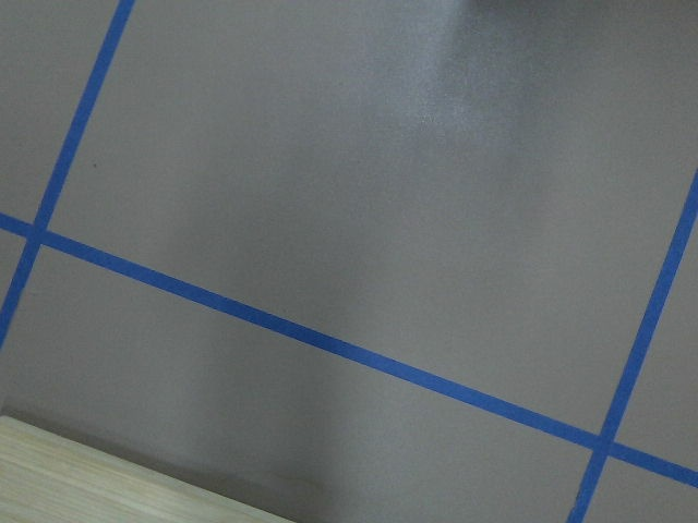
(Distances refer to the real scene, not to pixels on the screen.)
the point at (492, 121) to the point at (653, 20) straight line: 13 cm
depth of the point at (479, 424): 33 cm
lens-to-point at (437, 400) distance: 33 cm
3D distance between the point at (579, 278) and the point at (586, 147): 9 cm
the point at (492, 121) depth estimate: 34 cm
